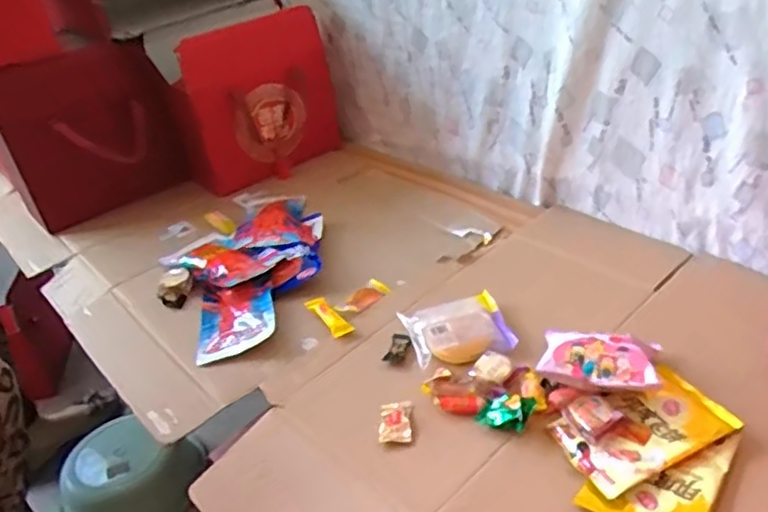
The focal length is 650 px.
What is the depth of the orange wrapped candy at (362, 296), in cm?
82.8
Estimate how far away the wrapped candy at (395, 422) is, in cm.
65.6
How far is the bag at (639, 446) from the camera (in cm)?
61.3
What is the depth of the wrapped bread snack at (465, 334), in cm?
74.6
